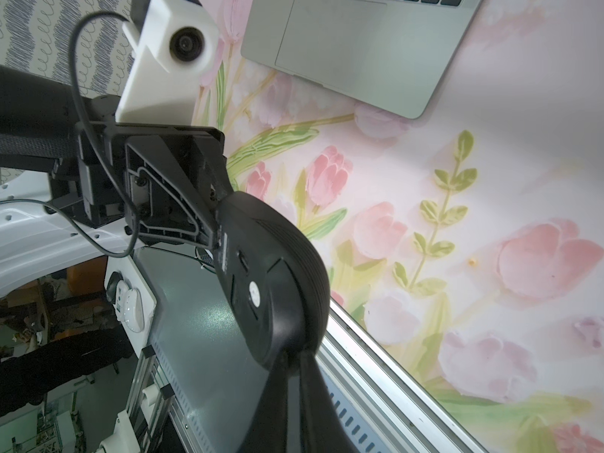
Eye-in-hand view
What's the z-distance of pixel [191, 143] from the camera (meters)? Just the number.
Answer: 0.181
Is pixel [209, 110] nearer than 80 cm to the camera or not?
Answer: Yep.
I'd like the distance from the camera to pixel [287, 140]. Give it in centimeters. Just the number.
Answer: 37.2
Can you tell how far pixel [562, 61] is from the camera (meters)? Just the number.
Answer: 0.204
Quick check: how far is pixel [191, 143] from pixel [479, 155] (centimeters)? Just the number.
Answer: 25.1
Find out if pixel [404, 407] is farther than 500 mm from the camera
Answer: Nope.
